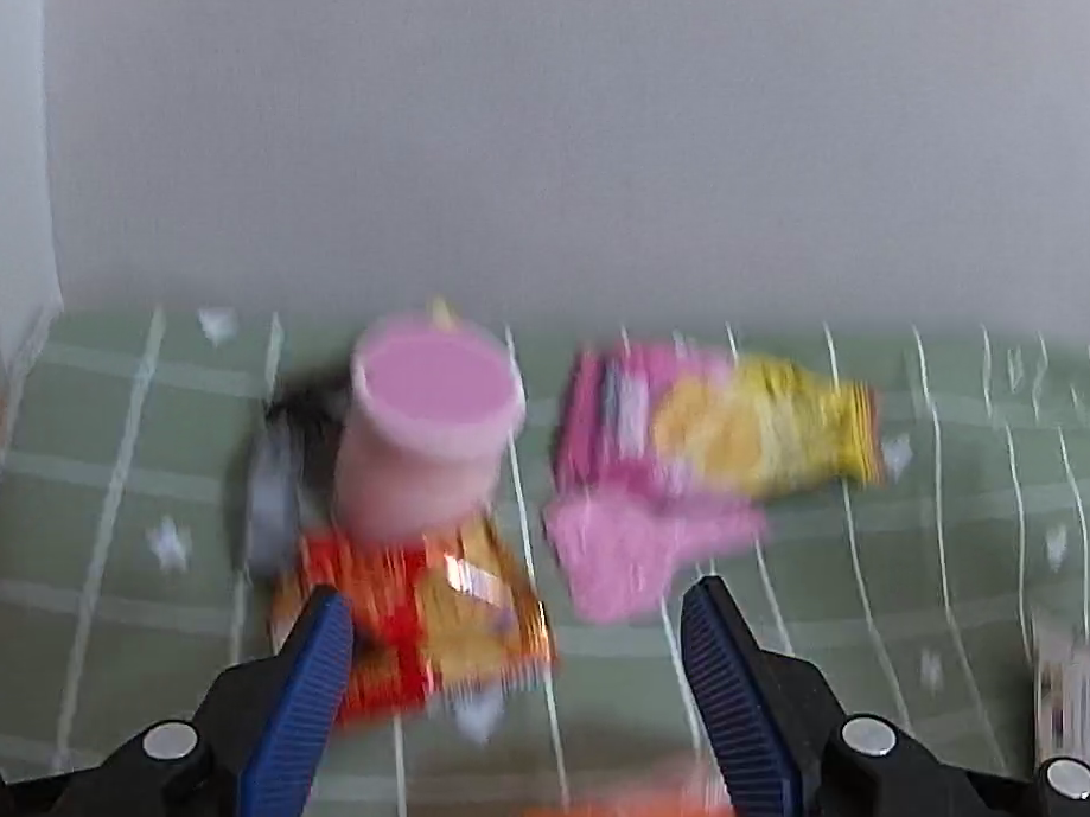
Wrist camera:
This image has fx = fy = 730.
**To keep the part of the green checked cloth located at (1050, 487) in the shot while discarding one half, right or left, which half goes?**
left

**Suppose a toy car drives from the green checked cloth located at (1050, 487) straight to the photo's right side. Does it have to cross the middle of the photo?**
no

